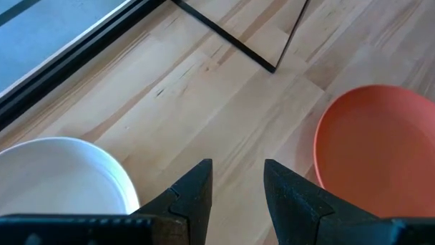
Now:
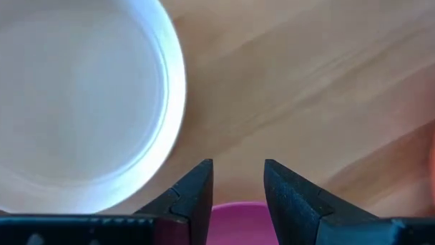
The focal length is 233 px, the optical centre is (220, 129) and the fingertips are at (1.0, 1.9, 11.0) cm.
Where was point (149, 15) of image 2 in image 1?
[105, 163]
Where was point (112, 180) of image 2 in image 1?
out of view
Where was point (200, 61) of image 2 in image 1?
[147, 181]
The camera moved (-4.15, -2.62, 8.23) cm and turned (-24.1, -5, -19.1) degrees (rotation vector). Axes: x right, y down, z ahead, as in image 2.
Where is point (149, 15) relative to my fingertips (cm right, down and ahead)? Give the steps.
Same point in image 1: (105, 163)
Lens distortion: small, but the point shifts too little to triangulate reliably
Estimated depth ~ 17.2 cm
Right of the camera = (x - centre x) * depth / focal length = (149 - 220) * 17.2 / 233 = -5.2 cm
Down from the camera = (y - centre y) * depth / focal length = (15 - 129) * 17.2 / 233 = -8.4 cm
From the fingertips = (right, down, depth) - fingertips = (-5.2, -8.4, 17.2) - (1.0, 1.9, 11.0) = (-6.2, -10.3, 6.2) cm
Would the fingertips close on that exact spot? no
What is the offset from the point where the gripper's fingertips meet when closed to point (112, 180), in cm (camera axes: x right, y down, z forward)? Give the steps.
Same point in image 1: out of view, so can't triangulate
Estimated depth ~ 19.7 cm
Right of the camera = (x - centre x) * depth / focal length = (112 - 220) * 19.7 / 233 = -9.1 cm
Down from the camera = (y - centre y) * depth / focal length = (180 - 129) * 19.7 / 233 = 4.3 cm
From the fingertips = (right, down, depth) - fingertips = (-9.1, 4.3, 19.7) - (1.0, 1.9, 11.0) = (-10.1, 2.4, 8.7) cm
Would the fingertips close on that exact spot? no
